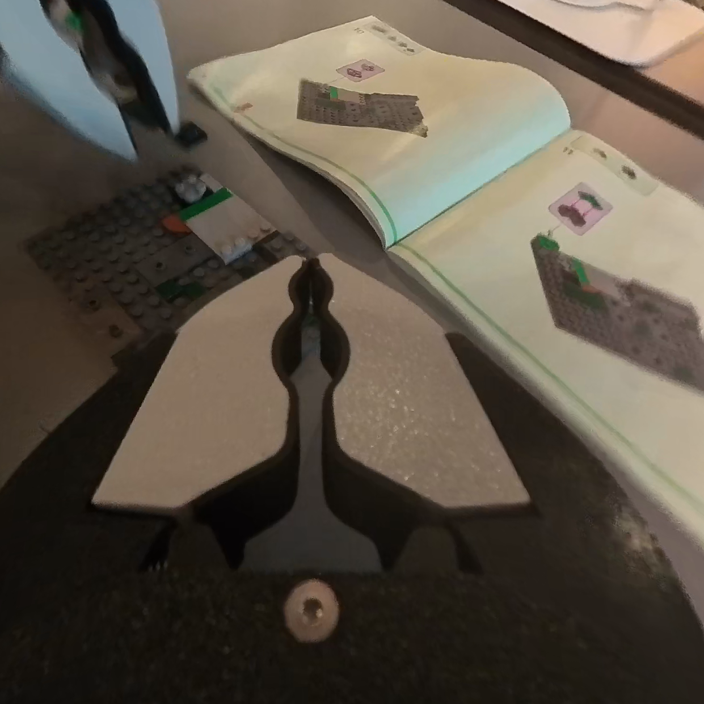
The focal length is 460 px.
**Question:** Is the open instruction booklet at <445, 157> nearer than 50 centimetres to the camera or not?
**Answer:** yes

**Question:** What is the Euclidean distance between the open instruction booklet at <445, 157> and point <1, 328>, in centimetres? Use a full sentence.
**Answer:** In the real scene, the open instruction booklet at <445, 157> and point <1, 328> are separated by 23.1 centimetres, point to point.

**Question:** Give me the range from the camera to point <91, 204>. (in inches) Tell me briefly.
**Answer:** Point <91, 204> appears at a camera distance of 8.5 inches.

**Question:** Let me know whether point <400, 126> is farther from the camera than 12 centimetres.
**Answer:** yes

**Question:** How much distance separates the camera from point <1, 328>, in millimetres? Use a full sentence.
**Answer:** Relative to the camera, point <1, 328> sits at a depth of 181 millimetres.

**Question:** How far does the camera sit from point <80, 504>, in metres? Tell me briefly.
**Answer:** The distance from the camera to point <80, 504> is 0.064 metres.

